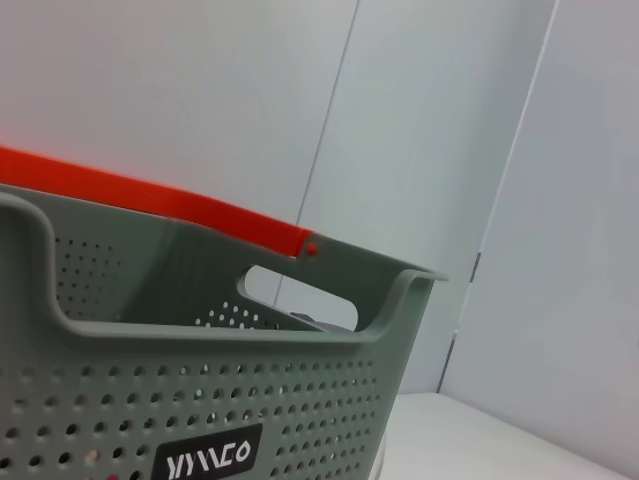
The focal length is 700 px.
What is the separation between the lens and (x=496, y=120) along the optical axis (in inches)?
36.28

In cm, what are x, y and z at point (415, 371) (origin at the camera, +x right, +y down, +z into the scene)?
(12.8, 17.7, 94.0)

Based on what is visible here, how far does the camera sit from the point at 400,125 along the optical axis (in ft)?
2.517

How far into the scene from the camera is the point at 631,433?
33.62 inches

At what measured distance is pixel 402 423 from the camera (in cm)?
79.4

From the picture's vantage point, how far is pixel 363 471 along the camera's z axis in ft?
1.318

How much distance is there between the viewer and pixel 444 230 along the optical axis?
897 mm

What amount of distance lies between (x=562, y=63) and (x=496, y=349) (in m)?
0.394

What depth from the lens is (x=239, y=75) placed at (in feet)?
1.918

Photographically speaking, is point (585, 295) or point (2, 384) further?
point (585, 295)

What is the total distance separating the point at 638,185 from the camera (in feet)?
2.886

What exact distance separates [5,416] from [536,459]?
70.6 cm

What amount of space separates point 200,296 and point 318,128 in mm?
215

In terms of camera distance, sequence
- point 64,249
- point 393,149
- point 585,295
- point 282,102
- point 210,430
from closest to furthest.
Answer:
point 210,430 < point 64,249 < point 282,102 < point 393,149 < point 585,295

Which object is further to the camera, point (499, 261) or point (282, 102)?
point (499, 261)

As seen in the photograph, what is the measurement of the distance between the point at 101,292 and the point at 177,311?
0.199 feet

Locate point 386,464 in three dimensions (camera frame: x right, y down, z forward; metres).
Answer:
(0.062, 0.208, 0.651)

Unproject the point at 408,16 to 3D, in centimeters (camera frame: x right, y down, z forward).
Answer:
(9.1, -22.8, 72.9)

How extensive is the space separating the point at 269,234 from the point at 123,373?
0.944ft

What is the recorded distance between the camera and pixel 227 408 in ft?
0.944

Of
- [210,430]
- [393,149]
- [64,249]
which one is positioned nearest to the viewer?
[210,430]

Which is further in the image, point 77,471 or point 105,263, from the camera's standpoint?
point 105,263

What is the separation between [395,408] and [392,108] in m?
0.361
